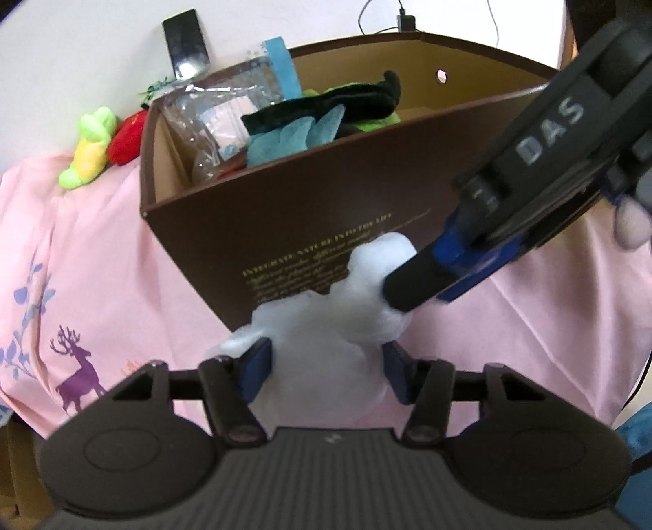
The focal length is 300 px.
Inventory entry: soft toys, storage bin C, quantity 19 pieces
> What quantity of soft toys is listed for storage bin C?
The listed quantity is 19 pieces.
> Work out how far the red plush near (126, 139) is from the camera's viewpoint. In inches, please.
Roughly 14.9 inches.
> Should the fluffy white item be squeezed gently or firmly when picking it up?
Gently
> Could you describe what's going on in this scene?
A gripper is holding a soft white item in front of an open dark brown box with several colourful soft items and a clear plastic package inside. The box sits on pink fabric printed with a purple deer. Behind it are a dark phone-like object and small red and yellow-green soft items on a white surface.
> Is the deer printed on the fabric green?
No, it's purple.
